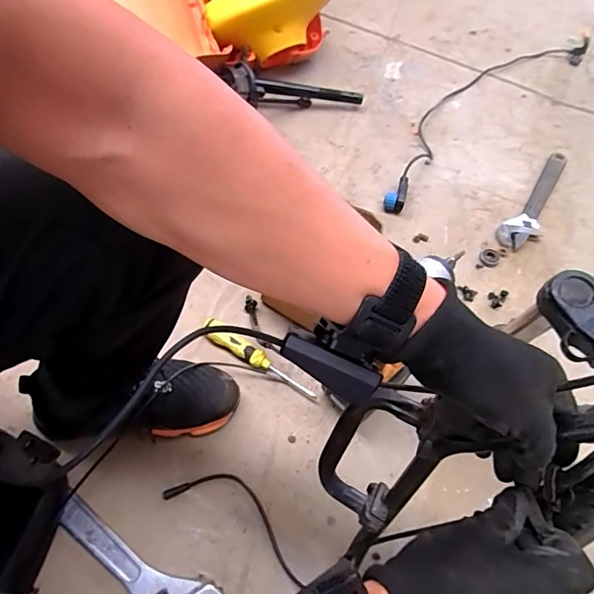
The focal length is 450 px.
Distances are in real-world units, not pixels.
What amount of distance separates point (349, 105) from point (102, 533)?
3.034 ft

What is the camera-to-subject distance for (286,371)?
68.6 cm

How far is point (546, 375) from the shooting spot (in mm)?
271

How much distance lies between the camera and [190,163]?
20.7cm

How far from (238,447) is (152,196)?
0.489 meters

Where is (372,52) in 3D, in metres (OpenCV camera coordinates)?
(0.189, -0.609, 1.121)

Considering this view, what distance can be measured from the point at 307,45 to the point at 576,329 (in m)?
0.951

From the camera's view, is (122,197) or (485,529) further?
(485,529)

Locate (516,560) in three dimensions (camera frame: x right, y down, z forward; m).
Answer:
(0.130, 0.156, 0.261)

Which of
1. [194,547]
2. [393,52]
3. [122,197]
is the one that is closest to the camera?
[122,197]

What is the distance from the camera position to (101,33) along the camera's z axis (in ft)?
0.590

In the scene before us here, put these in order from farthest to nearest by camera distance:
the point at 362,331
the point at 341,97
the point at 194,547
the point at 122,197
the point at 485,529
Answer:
the point at 341,97, the point at 194,547, the point at 485,529, the point at 362,331, the point at 122,197

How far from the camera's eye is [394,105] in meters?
1.015

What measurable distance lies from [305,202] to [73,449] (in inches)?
21.60

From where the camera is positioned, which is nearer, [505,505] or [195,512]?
[505,505]

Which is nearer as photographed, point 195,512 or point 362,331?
point 362,331

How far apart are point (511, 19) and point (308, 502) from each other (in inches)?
49.88

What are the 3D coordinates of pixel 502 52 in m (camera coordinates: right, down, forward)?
(0.522, -0.623, 1.142)

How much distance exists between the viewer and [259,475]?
0.612 metres

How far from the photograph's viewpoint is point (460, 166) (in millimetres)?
933

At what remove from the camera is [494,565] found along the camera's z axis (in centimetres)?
25.8

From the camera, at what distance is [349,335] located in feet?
0.881

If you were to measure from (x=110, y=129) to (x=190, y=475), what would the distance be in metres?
0.517
